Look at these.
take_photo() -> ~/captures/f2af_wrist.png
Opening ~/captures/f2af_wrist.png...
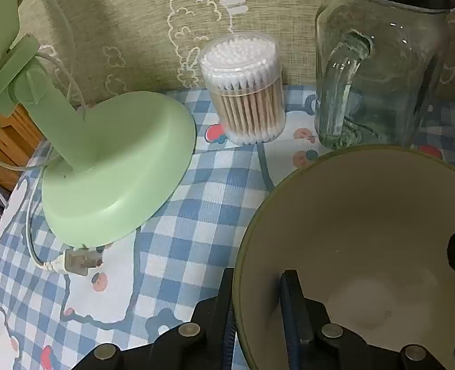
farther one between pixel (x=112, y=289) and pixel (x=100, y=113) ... pixel (x=100, y=113)
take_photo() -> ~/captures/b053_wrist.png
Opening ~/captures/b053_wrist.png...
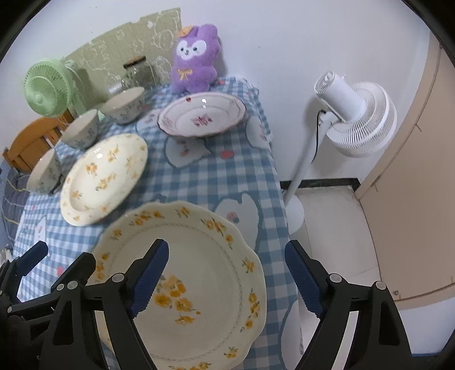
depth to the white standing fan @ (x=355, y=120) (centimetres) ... 38.6
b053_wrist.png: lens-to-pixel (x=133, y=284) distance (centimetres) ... 6.6
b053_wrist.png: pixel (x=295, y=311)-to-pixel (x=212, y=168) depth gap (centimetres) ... 11.6
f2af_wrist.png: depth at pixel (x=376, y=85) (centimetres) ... 12.5
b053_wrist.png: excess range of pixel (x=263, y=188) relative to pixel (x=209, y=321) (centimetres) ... 10.1
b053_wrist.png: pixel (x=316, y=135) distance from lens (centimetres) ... 52.1
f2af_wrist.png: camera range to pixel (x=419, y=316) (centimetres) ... 11.5
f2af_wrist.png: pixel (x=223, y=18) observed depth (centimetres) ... 20.9
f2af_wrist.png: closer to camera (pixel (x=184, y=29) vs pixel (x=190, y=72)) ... pixel (x=184, y=29)
